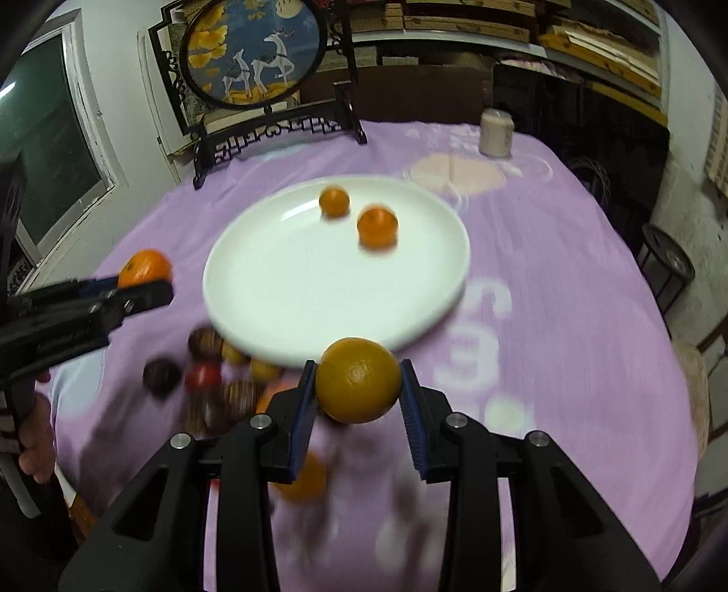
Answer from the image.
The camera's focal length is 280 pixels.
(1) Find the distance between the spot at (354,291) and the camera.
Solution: Close to 9.7 in.
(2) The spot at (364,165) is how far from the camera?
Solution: Roughly 17.5 in from the viewpoint.
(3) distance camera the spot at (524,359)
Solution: 7.3 in.
